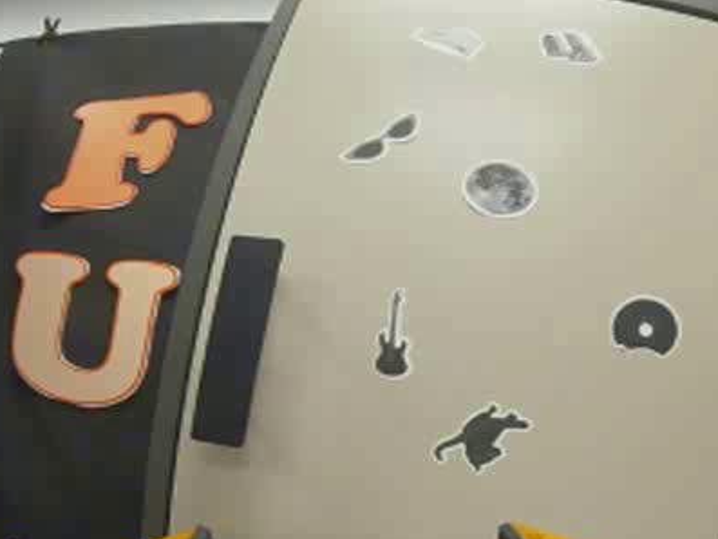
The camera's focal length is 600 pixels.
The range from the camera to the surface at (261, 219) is 14 in.
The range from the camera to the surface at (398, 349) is 13 in.
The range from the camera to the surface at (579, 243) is 13 in.
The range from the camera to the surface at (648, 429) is 12 in.
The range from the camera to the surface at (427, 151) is 14 in.
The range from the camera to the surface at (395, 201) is 14 in.
